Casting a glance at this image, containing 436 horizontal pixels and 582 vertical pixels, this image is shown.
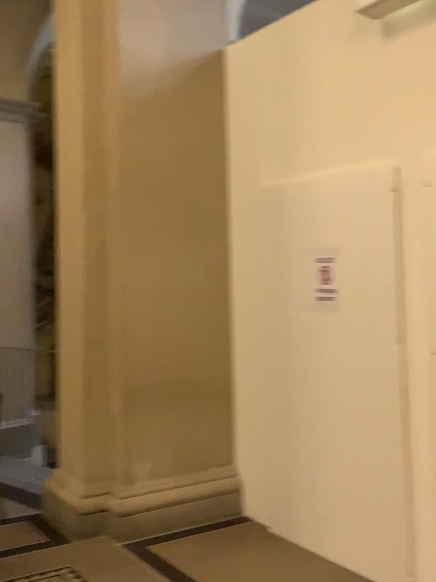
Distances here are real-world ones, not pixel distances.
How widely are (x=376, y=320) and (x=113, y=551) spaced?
1977 mm

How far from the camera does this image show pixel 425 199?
3.53m

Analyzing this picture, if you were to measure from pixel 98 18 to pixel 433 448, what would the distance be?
3.32m

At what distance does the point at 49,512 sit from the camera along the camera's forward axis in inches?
184

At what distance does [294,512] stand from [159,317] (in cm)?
144

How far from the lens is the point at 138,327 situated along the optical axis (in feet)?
15.8

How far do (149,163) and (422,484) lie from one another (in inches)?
99.9

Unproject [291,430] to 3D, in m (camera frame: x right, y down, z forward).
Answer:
(0.43, 0.82, 4.56)

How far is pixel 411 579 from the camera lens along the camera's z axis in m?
3.70

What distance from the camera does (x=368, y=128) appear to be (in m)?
3.87

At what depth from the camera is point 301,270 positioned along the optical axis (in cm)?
439

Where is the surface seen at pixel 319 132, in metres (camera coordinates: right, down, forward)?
(0.58, -0.90, 4.22)

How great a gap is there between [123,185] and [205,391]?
4.74 ft

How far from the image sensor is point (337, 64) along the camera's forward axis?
13.3 ft

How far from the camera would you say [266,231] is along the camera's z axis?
4677mm

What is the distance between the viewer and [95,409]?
191 inches

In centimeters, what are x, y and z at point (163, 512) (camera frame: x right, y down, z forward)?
(-34, 136, 482)
